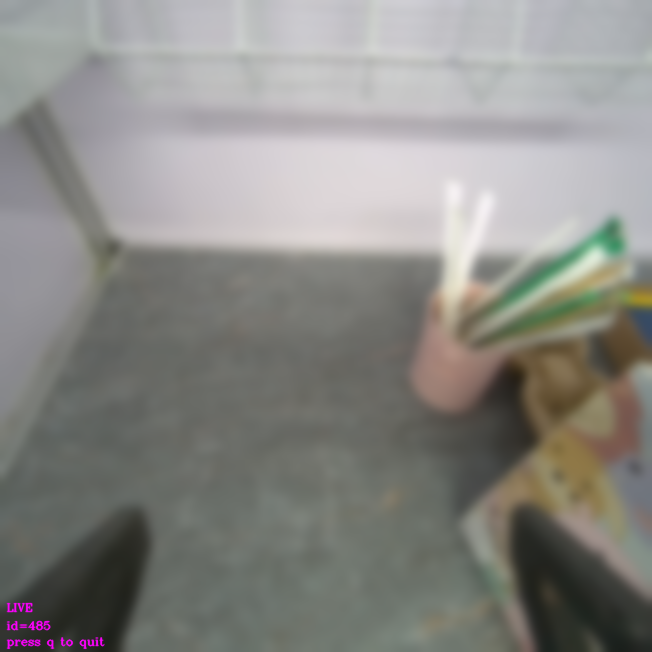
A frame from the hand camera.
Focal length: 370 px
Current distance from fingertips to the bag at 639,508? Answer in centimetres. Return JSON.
{"value_cm": 17.3}
